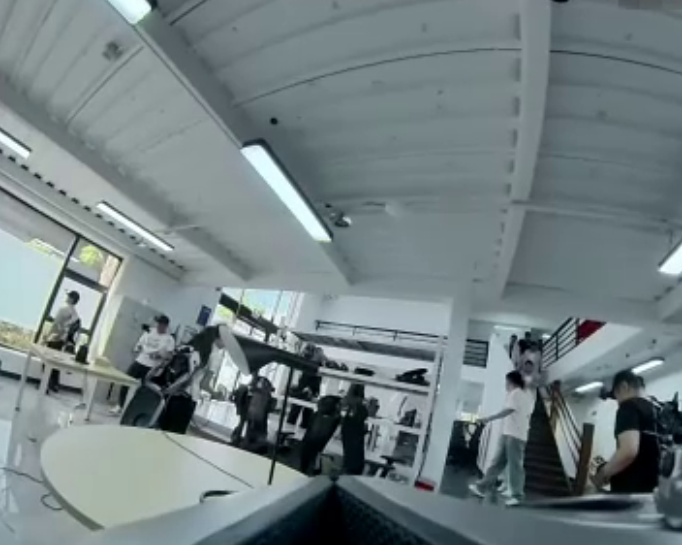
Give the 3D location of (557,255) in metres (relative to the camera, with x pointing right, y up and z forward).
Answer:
(1.808, 0.203, 2.202)

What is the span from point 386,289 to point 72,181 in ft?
12.179

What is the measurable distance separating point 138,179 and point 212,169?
3.001 ft

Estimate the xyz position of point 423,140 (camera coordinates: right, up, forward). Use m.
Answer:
(0.481, 0.780, 1.672)

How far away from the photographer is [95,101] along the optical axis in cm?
163.7

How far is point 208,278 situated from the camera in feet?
12.914

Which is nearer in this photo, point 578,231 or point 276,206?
point 578,231

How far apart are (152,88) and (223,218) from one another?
4.771 feet

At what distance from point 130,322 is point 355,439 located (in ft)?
10.608

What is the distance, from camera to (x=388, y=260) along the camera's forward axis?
9.816ft

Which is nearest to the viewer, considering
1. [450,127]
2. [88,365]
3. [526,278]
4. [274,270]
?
[450,127]

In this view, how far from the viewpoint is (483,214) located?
2.078 meters

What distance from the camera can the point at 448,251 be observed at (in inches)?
101.85

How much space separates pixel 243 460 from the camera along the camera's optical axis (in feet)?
3.009

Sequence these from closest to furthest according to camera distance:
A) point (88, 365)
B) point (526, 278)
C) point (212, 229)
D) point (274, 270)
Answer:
point (88, 365)
point (526, 278)
point (212, 229)
point (274, 270)

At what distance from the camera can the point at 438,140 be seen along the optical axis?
164.3cm

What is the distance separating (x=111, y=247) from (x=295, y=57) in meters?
3.590

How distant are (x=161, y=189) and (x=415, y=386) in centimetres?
298.3

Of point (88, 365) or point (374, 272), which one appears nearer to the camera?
point (88, 365)

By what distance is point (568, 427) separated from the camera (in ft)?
12.381

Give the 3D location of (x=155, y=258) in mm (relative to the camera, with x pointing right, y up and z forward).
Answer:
(-2588, 266, 3703)

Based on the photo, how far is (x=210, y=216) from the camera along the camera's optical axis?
9.455 feet

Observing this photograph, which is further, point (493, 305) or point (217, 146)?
point (493, 305)
